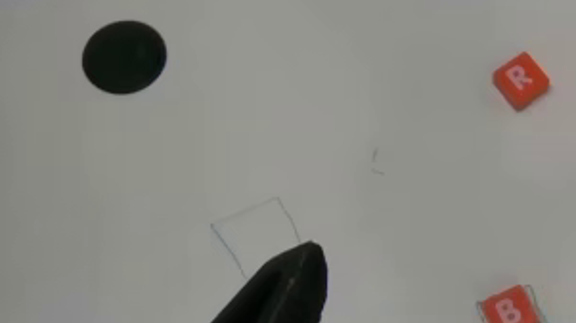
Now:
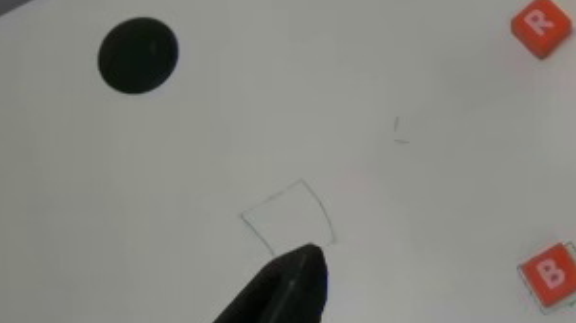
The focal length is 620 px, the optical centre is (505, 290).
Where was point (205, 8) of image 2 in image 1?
[199, 21]
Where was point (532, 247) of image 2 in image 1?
[492, 287]
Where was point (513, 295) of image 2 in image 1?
out of view
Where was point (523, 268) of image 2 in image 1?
[482, 305]
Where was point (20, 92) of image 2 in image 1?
out of view
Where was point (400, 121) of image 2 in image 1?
[379, 153]
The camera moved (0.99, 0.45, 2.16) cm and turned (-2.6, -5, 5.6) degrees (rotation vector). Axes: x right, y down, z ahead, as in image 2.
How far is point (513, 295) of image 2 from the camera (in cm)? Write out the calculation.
In image 1: out of view, so can't triangulate
Depth by eye ≈ 40.1 cm
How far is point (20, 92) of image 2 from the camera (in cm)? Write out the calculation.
In image 1: out of view, so can't triangulate
Depth by eye ≈ 43.8 cm
